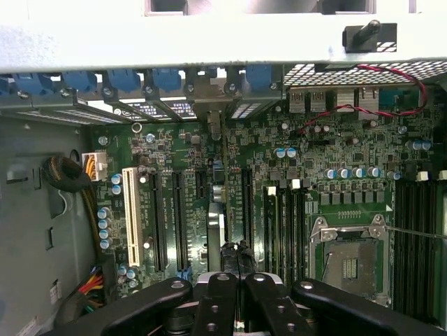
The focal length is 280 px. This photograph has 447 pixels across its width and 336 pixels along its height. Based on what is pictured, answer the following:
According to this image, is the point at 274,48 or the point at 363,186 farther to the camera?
the point at 363,186

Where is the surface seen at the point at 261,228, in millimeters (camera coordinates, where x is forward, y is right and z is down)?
(252, 35, 52)

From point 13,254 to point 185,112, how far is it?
13.8 centimetres

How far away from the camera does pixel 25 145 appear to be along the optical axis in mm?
168

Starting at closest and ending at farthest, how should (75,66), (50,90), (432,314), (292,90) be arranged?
1. (75,66)
2. (50,90)
3. (292,90)
4. (432,314)

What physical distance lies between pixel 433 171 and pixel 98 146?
0.984 ft

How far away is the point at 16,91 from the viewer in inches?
5.12

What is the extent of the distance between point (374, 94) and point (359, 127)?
38mm

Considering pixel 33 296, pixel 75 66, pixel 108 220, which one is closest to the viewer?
pixel 75 66

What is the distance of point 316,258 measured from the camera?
0.841ft

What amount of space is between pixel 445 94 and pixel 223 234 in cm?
24.2

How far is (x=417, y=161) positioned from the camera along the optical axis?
0.831 feet

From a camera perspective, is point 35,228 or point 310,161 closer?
point 35,228

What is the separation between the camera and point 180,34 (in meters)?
0.092

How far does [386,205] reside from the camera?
0.255m

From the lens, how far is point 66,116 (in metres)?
0.171

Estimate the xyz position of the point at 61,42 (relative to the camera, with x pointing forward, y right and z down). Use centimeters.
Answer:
(9.1, -5.4, -4.3)

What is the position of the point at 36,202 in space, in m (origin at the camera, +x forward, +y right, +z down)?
(0.177, -0.121, 0.020)

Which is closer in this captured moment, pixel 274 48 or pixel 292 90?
pixel 274 48

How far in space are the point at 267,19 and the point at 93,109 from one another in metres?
0.113

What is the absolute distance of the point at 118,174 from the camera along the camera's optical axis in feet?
0.790

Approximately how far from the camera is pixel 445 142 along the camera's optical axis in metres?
0.251

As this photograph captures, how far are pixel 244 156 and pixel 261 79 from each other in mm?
124
